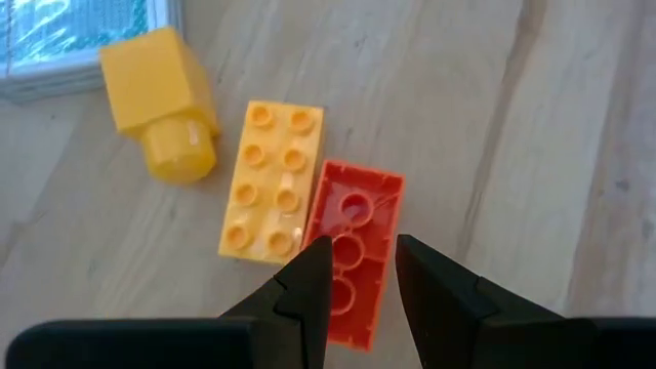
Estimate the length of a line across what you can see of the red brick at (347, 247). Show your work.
Physical size ≈ 5.8 cm
Edge pixels: (328, 339), (365, 168)
Apparent size = √((365 - 328)² + (339 - 168)²) = 175 px
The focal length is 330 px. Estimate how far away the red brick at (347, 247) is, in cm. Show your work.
Depth = focal length · physical size / apparent size = 330 · 5.8 / 175 = 10.9 cm
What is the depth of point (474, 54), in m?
0.160
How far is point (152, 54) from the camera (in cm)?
13.2
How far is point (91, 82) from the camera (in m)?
0.158
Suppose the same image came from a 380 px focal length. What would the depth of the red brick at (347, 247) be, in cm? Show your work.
Depth = focal length · physical size / apparent size = 380 · 5.8 / 175 = 12.6 cm
